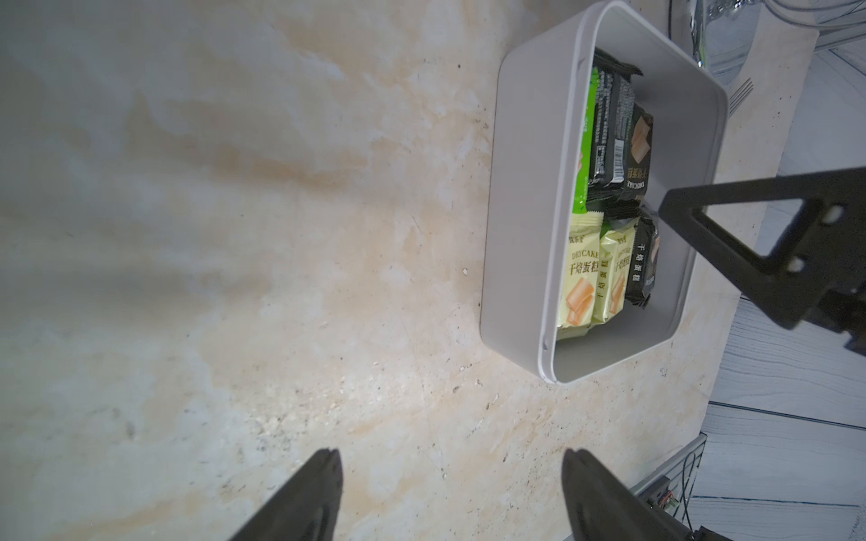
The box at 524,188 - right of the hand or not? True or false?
True.

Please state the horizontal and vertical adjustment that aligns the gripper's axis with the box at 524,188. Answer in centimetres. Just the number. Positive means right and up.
(4.7, 5.5)

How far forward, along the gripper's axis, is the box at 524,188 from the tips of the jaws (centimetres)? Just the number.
10.8

